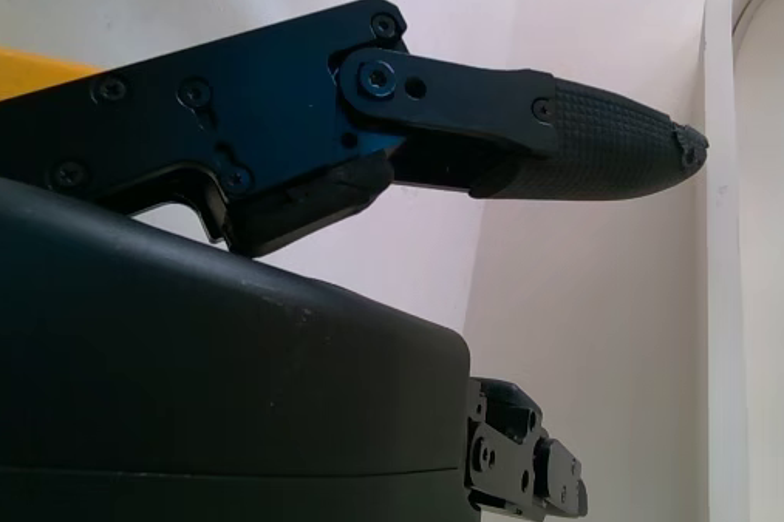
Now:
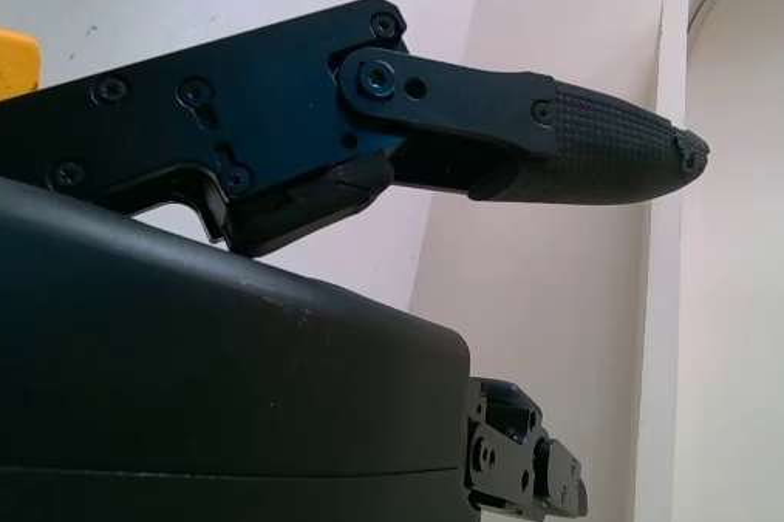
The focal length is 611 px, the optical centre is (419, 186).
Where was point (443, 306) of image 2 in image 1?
[494, 326]
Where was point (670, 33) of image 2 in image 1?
[713, 41]
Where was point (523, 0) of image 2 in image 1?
[561, 17]
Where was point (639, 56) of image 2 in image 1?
[682, 66]
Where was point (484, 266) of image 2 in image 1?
[535, 285]
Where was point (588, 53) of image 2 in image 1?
[629, 66]
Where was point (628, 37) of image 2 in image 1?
[670, 48]
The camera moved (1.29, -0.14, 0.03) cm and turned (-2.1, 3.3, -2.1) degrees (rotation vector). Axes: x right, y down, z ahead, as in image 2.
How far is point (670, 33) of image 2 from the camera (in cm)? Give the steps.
Match in image 1: (713, 41)
Lens distortion: small
Without the rotation = (713, 41) rotated by (2.1, -3.3, 2.1) degrees = (679, 31)
Disparity in x = 679 - 670 = 9 px, too small to triangulate
Depth ≈ 80.9 cm
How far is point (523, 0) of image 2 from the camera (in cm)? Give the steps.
Match in image 1: (561, 17)
Lens distortion: small
Without the rotation = (561, 17) rotated by (2.1, -3.3, 2.1) degrees = (532, 0)
Disparity in x = 532 - 523 = 9 px, too small to triangulate
Depth ≈ 87.5 cm
